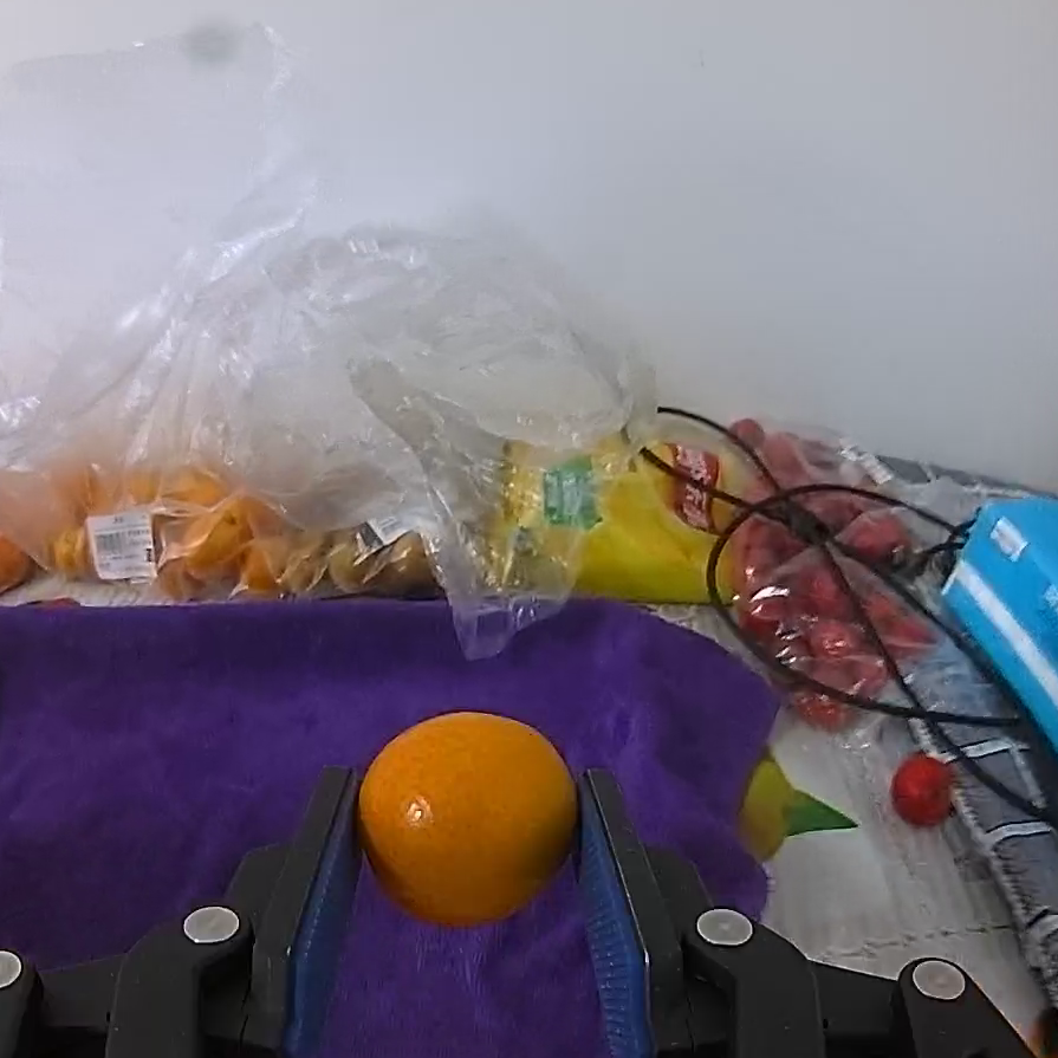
For which would a laser rangefinder at the camera measure a shorter light flight time: the larger orange at (469,804) or the blue tissue pack? the larger orange
Viewed upside down, would the larger orange at (469,804) look higher in the photo than the blue tissue pack? yes
Were this image turned on its side clockwise, would the blue tissue pack be shown below or above the larger orange at (469,804)? below
Suppose the robot picks up the larger orange at (469,804), then the blue tissue pack. Which way does its hand move between the picks, right or left? right
